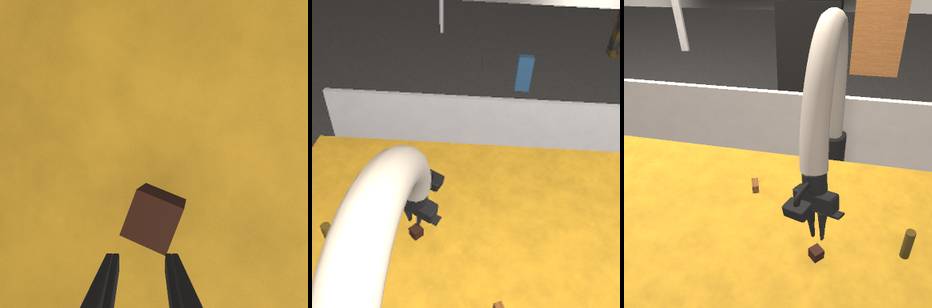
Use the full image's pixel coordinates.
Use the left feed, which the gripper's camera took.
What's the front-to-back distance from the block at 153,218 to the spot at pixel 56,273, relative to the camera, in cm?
3.8 centimetres farther.
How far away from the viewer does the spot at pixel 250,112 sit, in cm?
The camera is 15.5 centimetres from the spot at pixel 250,112.
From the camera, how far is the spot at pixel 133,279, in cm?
Roughly 16.8 centimetres.
